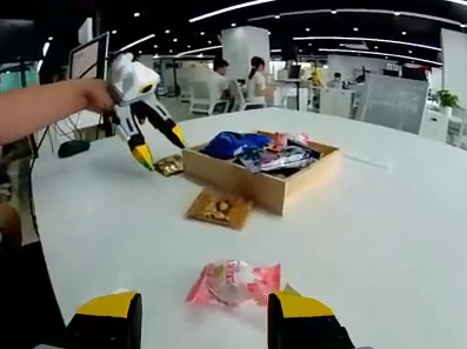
Does a 0.049 metres opening suffice to grasp the brown packet located at (215, 207) across its width? Yes or no? -> No.
I want to know how far the brown packet located at (215, 207) is from the wooden box located at (271, 192). [m] Round it. -> 0.07 metres.
Of the pink candy packet located at (228, 282) and the brown packet located at (215, 207), which one is farther from the camera? -> The brown packet.
Please tell me the depth of the wooden box as seen from the camera. [m] Round it. -> 0.29 metres.
